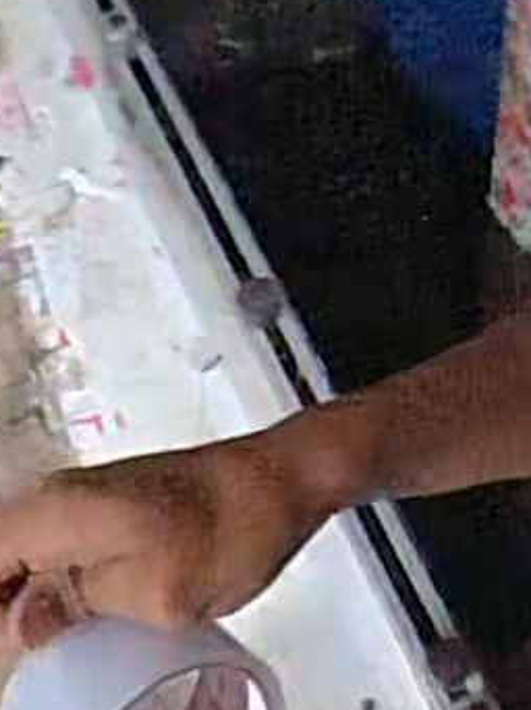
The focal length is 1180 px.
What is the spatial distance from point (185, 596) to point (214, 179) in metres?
0.606

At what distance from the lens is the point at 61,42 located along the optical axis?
1053mm

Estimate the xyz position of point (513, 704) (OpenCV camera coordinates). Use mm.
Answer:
(159, 225, 746)

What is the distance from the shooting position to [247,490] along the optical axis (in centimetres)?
41.2

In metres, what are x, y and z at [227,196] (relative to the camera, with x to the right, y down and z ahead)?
(-0.030, -0.128, 0.951)

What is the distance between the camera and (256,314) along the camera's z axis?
2.742 ft

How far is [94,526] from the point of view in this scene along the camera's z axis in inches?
15.65

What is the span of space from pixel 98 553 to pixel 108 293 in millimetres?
532

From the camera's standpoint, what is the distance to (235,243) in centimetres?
93.5

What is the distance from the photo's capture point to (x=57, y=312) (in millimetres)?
914

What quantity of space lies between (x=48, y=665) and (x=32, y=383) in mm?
491

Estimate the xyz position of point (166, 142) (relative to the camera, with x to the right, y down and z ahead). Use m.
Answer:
(-0.080, -0.175, 0.979)

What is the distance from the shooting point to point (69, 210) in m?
0.961

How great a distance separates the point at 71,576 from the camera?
412 mm

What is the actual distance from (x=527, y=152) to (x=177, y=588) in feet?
2.460

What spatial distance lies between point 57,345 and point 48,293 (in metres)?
0.043

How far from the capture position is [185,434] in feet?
2.928

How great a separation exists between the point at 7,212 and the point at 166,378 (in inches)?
8.03
